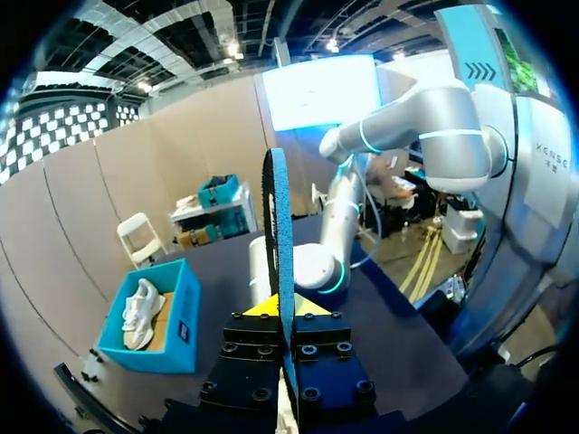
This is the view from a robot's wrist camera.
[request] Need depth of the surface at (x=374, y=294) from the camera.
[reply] 518 millimetres.
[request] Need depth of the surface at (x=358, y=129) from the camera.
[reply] 393 millimetres.
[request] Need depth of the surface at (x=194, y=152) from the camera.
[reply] 1993 millimetres.
